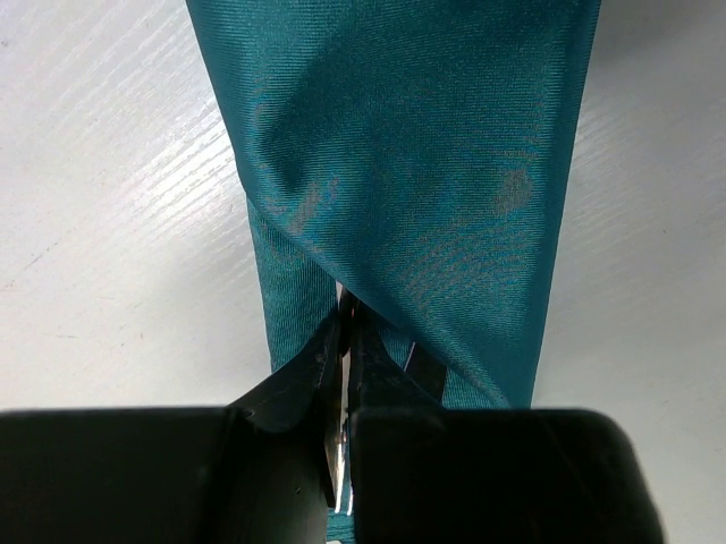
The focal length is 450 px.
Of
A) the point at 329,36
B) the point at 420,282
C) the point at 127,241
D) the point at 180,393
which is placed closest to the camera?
the point at 329,36

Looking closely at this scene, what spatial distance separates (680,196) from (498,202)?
0.056m

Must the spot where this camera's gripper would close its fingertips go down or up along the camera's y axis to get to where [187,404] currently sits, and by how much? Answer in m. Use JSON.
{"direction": "down", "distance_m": 0.036}

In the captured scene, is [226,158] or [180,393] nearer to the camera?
[226,158]

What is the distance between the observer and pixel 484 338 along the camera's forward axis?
131 millimetres

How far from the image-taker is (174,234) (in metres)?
0.145

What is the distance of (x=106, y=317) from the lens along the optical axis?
6.49 inches

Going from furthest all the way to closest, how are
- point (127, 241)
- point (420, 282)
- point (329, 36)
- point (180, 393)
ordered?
1. point (180, 393)
2. point (127, 241)
3. point (420, 282)
4. point (329, 36)

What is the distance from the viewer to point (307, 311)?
14.5cm

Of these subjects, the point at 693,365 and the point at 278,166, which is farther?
the point at 693,365

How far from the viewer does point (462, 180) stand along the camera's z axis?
11.5 centimetres

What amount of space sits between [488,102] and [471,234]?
0.033 m

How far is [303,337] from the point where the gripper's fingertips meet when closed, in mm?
16

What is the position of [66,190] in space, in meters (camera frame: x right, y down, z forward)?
(-0.096, -0.028, 0.141)

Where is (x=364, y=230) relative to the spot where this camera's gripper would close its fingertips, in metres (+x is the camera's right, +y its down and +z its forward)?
(0.005, -0.029, -0.031)

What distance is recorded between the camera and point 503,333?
0.132 meters

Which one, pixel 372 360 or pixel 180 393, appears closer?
pixel 372 360

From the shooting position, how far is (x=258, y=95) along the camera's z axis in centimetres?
10.5

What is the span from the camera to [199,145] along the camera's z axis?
0.425ft

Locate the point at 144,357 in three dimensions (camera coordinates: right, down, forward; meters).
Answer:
(-0.087, 0.031, 0.173)

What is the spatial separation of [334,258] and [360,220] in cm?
1.3

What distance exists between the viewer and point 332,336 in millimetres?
121

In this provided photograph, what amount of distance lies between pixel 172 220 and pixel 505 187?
0.102 m

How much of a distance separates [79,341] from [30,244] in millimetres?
42

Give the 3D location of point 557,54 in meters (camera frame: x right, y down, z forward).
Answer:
(0.044, -0.052, 0.102)

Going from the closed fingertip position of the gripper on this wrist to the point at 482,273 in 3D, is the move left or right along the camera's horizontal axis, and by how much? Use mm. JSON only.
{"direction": "right", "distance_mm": 38}

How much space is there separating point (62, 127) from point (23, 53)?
20mm
